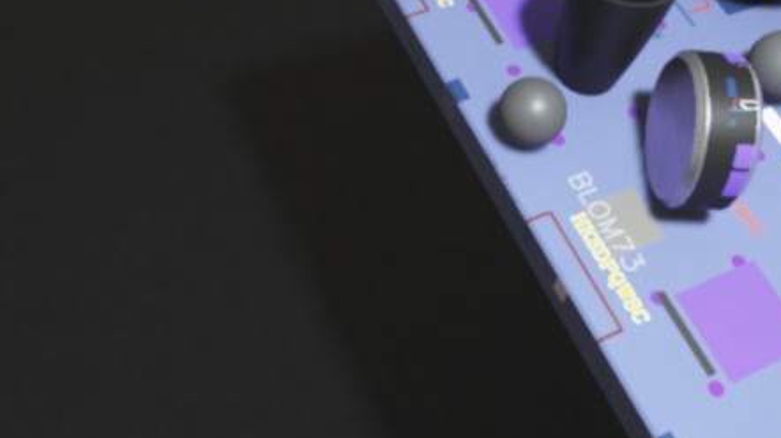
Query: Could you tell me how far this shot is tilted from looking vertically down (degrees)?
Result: 30
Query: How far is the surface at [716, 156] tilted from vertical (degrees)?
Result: 37
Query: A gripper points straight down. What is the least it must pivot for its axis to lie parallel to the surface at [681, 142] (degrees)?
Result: 0
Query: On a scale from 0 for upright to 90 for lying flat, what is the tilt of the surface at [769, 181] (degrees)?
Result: 90
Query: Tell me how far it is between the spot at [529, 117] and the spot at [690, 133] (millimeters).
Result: 86
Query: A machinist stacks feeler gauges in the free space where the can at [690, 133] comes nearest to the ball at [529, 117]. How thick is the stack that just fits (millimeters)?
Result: 49
